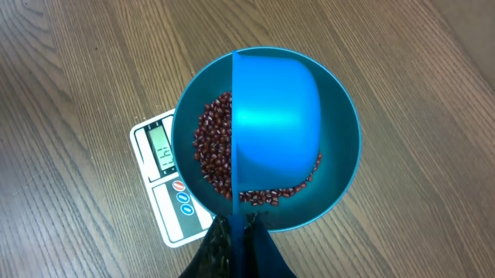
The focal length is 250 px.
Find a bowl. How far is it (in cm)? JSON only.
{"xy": [299, 208], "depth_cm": 23.8}
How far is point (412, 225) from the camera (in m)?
0.307
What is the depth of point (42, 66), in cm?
33.9
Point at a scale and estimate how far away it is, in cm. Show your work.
Location: (184, 220)
Endpoints: (149, 119), (191, 240)
Apparent size = sqrt((191 - 149)^2 + (240 - 119)^2) = 128 px
Physical size ≈ 15.3 cm
Distance from the camera = focal length * physical size / apparent size = 250 * 15.3 / 128 = 29.9 cm
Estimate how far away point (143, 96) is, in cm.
33.3
